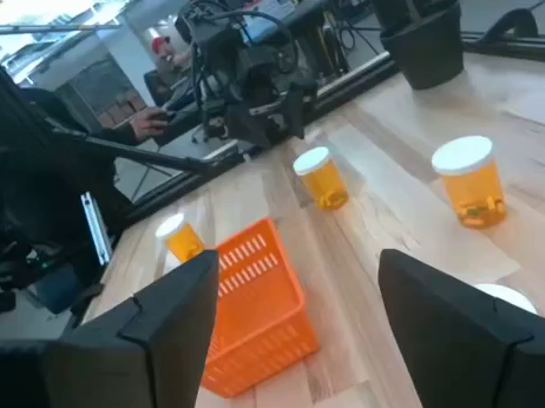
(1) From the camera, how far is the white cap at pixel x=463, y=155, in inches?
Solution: 11.7
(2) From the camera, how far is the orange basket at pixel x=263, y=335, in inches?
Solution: 10.8
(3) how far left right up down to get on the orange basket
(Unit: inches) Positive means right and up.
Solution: -0.4, -5.2
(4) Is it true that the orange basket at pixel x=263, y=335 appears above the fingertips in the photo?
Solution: no
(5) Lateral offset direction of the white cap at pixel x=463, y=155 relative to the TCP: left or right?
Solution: right
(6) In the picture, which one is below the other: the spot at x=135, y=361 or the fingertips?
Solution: the spot at x=135, y=361
